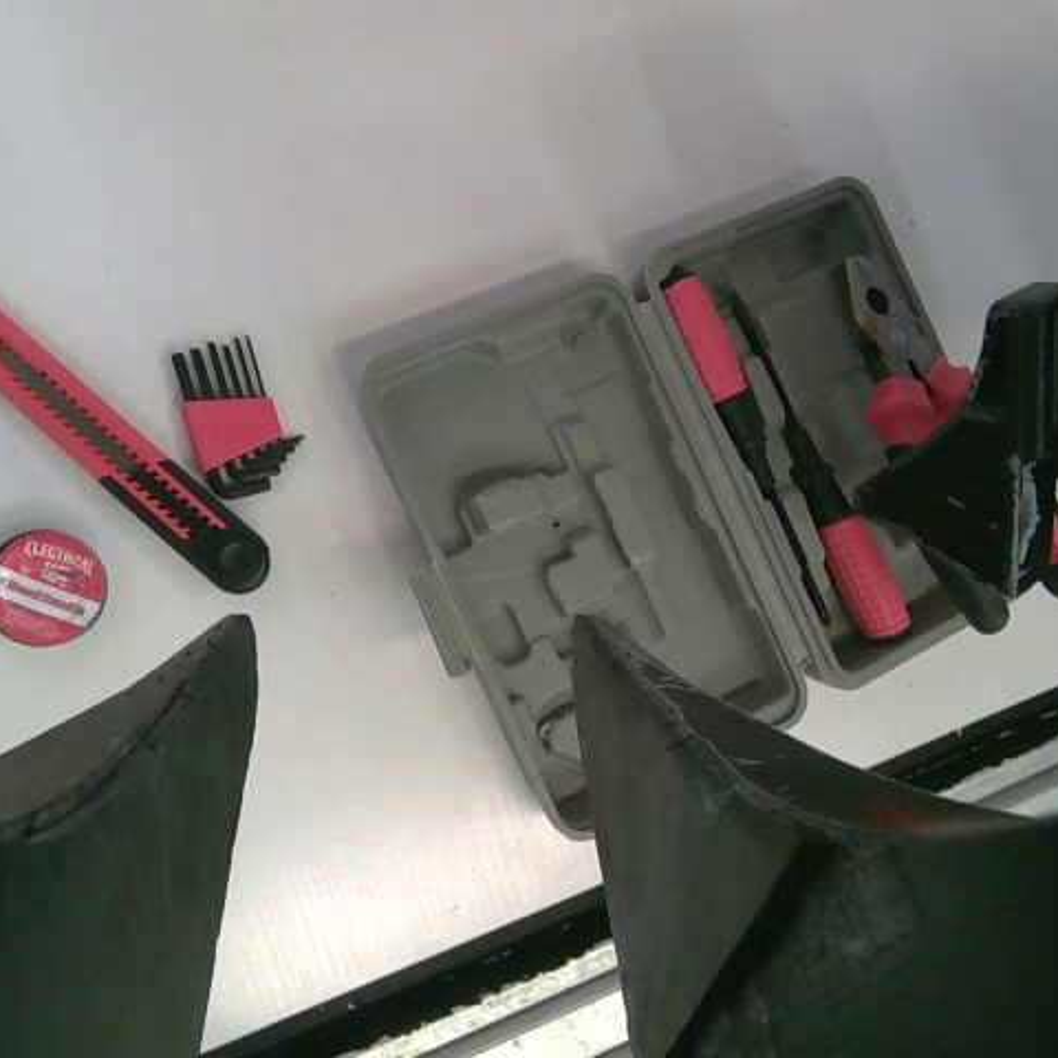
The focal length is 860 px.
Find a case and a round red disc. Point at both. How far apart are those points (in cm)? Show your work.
Case: at (567, 474), depth ≈ 34.9 cm
Round red disc: at (45, 583), depth ≈ 30.9 cm
Difference across the image ≈ 20.0 cm
Depth difference = 34.9 - 30.9 = 4.0 cm
Total distance = √(difference across the image² + depth difference²) = √(20.0² + 4.0²) = 20.4 cm
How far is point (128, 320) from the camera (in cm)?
33.5
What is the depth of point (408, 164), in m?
0.364
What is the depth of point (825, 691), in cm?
37.8
